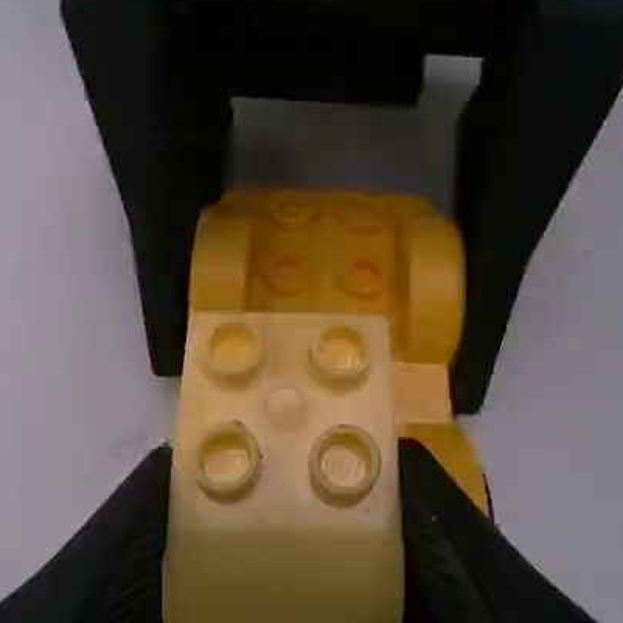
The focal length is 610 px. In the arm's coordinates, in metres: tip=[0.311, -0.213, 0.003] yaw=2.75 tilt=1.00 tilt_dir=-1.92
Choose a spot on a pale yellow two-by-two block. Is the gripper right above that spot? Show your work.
Pale yellow two-by-two block: pixel (286, 398)
Spot straight below the gripper: (286, 476)
Offset right in the image ≈ 0.001 m
Offset up in the image ≈ 0.008 m
Image right, in the arm's axes = (cos(yaw), sin(yaw)) = (cos(2.75), sin(2.75)) = (-0.924, 0.382)
Image up, in the arm's axes = (-sin(yaw), cos(yaw)) = (-0.382, -0.924)
Move = offset right × image right + offset up × image up = 0.001 × (-0.924, 0.382) + 0.008 × (-0.382, -0.924) = (-0.004, -0.007) m
New position = tip + move = (0.311, -0.213) + (-0.004, -0.007) = (0.307, -0.220) m
Distance to move = √((-0.004)² + (-0.007)²) = 0.008 m
Lined up (within 0.02 m)? 0.008 < 0.02, so yes
